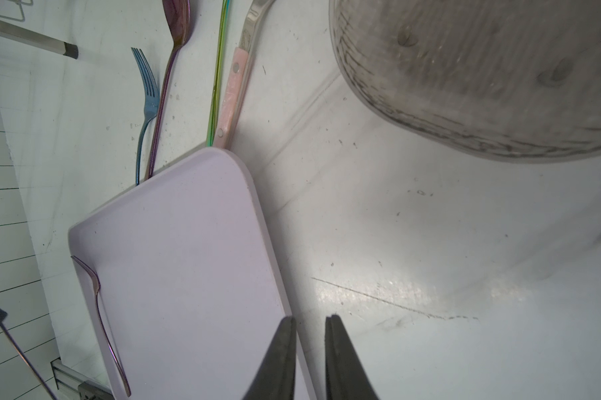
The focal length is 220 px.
### For the gripper to distance itself from the purple spoon at column 176, row 18, does it need to move left or right?
right

### Which sideways direction is toward the blue fork at column 151, row 89 for the gripper, left or right?
left

### So if the arm pushes the gripper 96 mm forward, do the fingertips end up past the purple spoon at column 176, row 18 or not? True or false?
false

### The purple spoon at column 176, row 18 doesn't move. Which direction in the frame, up or down, does the blue fork at column 151, row 89 have to travel to reach it?
up

### Determine whether a 100 mm forward translation of the gripper moves the fingertips beyond the point level with the blue fork at column 151, row 89. True or false?
false

